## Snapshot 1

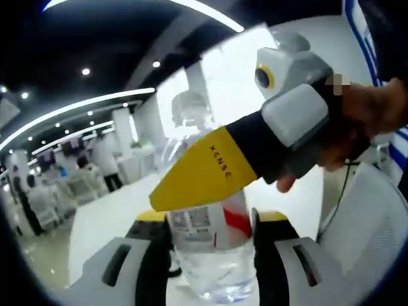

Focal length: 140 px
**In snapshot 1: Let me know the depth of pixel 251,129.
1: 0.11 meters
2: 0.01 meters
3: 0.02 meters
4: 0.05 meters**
4

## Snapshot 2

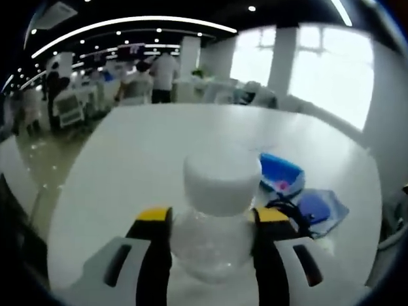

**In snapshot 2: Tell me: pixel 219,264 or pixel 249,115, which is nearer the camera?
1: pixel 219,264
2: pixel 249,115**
1

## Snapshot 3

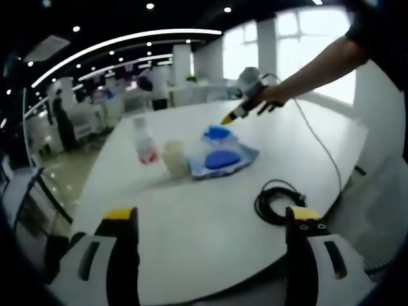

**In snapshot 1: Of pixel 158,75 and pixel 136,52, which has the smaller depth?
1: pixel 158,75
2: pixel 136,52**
2

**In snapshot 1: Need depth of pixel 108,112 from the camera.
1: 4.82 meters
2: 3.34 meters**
1

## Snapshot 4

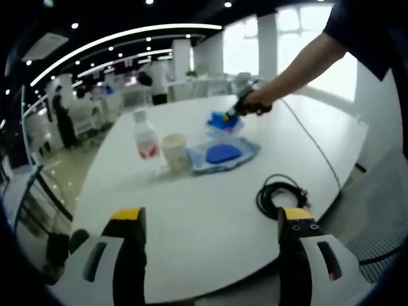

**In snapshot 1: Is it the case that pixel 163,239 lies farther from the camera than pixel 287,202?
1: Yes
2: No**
2

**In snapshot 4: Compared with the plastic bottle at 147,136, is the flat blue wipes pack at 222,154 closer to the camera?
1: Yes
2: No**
2

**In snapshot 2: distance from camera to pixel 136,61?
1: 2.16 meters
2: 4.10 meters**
1

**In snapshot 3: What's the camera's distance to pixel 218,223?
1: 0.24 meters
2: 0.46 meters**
1

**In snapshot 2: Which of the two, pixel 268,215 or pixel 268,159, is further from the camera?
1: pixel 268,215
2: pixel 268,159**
2

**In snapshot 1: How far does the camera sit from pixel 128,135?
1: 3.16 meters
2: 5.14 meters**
2

